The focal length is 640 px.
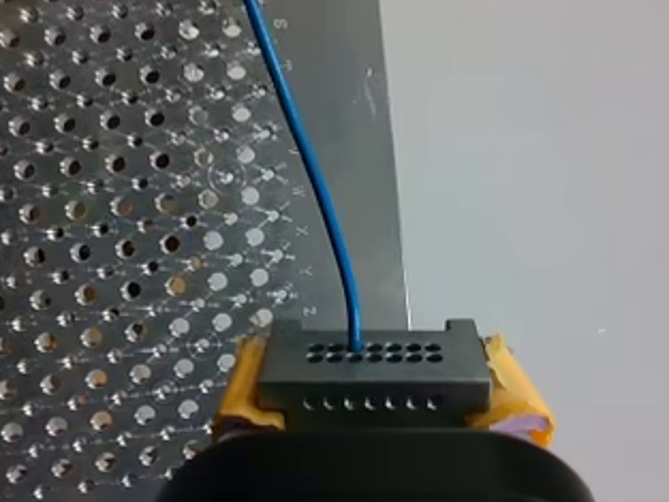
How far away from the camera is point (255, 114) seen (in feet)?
1.036

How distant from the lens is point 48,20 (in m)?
0.306

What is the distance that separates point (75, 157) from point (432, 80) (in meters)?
0.176

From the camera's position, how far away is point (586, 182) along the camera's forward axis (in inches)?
13.17

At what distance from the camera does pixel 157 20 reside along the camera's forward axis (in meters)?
0.311

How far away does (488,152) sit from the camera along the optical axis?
1.081ft

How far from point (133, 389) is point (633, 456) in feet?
0.863

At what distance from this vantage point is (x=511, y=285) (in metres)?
0.332

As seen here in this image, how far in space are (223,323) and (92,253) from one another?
0.069 m

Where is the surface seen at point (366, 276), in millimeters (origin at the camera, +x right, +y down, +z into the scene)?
(16, 13, 322)

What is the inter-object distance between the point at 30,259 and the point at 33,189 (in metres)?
0.033

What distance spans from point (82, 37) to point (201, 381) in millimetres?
170

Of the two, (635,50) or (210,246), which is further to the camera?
(635,50)

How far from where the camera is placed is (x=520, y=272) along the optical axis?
1.090ft

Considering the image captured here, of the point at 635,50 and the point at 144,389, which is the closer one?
the point at 144,389

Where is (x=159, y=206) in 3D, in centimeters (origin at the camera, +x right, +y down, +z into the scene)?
(-8.3, -2.1, 31.1)

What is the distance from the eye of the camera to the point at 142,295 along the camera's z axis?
31.1 centimetres

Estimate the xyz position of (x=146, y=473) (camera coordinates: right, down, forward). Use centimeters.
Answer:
(-9.0, 10.7, 31.2)

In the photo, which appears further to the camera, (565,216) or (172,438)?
(565,216)

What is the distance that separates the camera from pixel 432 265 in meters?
0.328

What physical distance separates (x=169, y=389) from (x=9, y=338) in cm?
7.6
